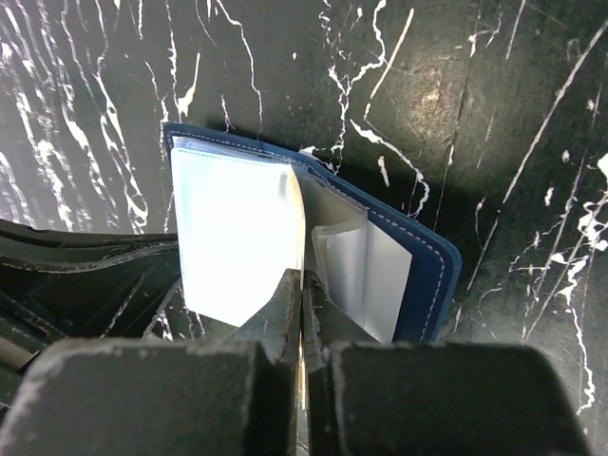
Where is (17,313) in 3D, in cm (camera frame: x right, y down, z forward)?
(-10.6, 2.9, 13.4)

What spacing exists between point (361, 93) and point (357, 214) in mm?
42

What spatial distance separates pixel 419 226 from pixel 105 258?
0.444 ft

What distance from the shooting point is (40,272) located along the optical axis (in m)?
0.141

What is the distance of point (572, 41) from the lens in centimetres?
9.0

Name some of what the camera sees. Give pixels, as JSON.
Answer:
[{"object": "clear sleeves", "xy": [237, 237]}]

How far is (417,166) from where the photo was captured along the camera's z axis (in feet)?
0.415

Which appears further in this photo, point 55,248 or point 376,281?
point 55,248

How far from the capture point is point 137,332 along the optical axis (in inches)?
7.57

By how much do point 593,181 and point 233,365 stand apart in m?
0.108

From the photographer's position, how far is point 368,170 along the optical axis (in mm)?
138

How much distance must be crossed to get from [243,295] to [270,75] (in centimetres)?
10.3

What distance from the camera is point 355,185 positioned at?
14.4 centimetres

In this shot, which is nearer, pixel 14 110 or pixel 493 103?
pixel 493 103

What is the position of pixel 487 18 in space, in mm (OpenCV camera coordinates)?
(48, -57, 99)

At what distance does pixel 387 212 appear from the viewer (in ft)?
0.410

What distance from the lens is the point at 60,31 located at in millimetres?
235

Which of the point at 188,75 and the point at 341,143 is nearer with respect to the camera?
the point at 341,143
